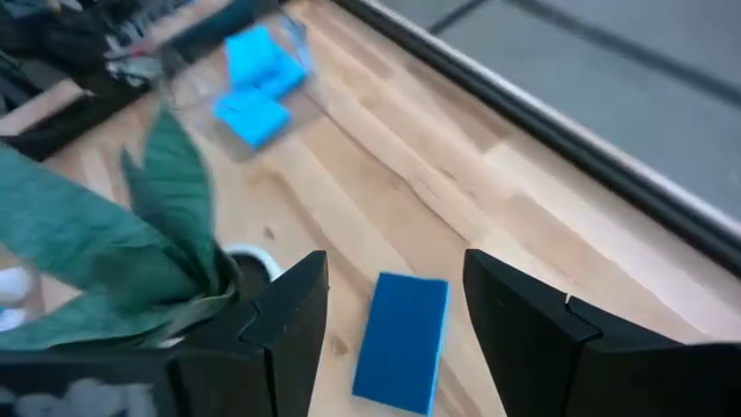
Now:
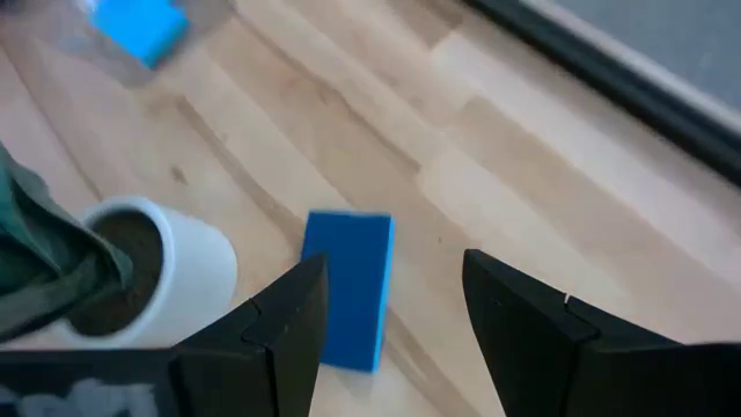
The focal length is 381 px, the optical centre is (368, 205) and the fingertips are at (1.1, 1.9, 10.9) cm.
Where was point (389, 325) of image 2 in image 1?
[444, 378]
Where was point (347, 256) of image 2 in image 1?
[410, 313]
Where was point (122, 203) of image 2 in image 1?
[227, 250]
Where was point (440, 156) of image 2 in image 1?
[490, 238]
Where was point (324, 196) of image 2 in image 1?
[393, 263]
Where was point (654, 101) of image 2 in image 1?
[668, 207]
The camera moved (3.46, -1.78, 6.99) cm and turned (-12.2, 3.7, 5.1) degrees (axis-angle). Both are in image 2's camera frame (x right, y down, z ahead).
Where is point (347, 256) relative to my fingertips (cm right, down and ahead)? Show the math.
In image 1: (410, 313)
Lens distortion: small
Without the rotation = (410, 313) rotated by (12.2, -3.7, -5.1) degrees = (390, 226)
Parallax in x = 390 - 347 = 43 px
Pixels from centre = 390 - 368 = 22 px
Depth = (focal length × move right - pixels from centre × move ahead) / parallax = (381 × 3.46 - 22 × 6.99) / 43 = (1318.26 - 153.78) / 43 = 1164.48 / 43 = 27.1 cm
Right of the camera = (x - centre x) × depth / focal length = (347 - 368) × 27.1 / 381 = -1.5 cm
Down from the camera = (y - centre y) × depth / focal length = (256 - 205) × 27.1 / 381 = 3.6 cm
From the fingertips = (right, down, depth) - fingertips = (-1.5, 3.6, 27.1) - (1.1, 1.9, 10.9) = (-2.6, 1.7, 16.2) cm
Is that point where the fingertips would close? no
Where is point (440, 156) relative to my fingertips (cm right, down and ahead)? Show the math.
In image 1: (490, 238)
Lens distortion: small
Without the rotation = (490, 238) rotated by (12.2, -3.7, -5.1) degrees = (463, 147)
Parallax in x = 463 - 440 = 23 px
Pixels from centre = 463 - 368 = 95 px
Depth = (focal length × move right - pixels from centre × move ahead) / parallax = (381 × 3.46 - 95 × 6.99) / 23 = (1318.26 - 664.05) / 23 = 654.21 / 23 = 28.4 cm
Right of the camera = (x - centre x) × depth / focal length = (440 - 368) × 28.4 / 381 = 5.4 cm
Down from the camera = (y - centre y) × depth / focal length = (156 - 205) × 28.4 / 381 = -3.7 cm
From the fingertips = (right, down, depth) - fingertips = (5.4, -3.7, 28.4) - (1.1, 1.9, 10.9) = (4.3, -5.6, 17.5) cm
Is that point where the fingertips would close? no
